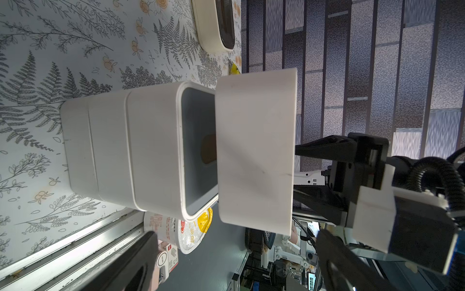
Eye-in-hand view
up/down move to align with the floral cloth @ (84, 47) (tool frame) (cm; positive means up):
10
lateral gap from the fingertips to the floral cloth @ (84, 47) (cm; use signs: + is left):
20
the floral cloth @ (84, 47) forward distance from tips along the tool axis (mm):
186
